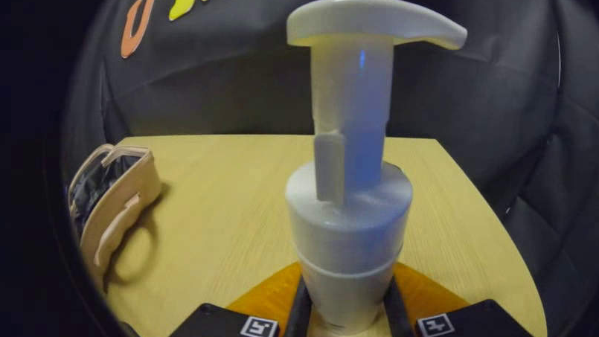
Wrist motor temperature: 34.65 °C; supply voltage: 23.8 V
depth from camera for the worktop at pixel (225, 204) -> 32.1 cm
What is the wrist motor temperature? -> 34.65 °C
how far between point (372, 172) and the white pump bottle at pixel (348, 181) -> 0.9 cm
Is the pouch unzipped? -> Yes, it's open.
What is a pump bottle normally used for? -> Dispensing liquid or foam, such as soap.
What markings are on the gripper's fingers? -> They have black-and-white square markers on them.
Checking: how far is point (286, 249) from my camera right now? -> 24.4 cm
